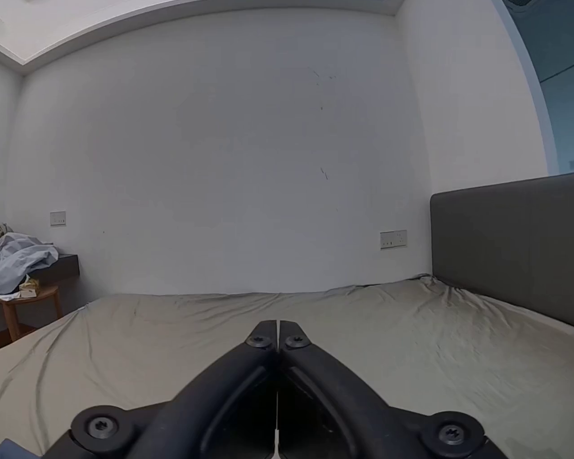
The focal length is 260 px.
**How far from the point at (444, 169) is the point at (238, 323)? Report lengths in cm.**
132.8

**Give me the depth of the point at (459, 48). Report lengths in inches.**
34.4

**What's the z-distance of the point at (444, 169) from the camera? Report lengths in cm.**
125.1

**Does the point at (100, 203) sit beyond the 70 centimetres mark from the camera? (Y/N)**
Y

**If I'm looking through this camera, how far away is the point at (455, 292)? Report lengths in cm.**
107.6

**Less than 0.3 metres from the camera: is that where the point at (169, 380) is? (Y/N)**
N

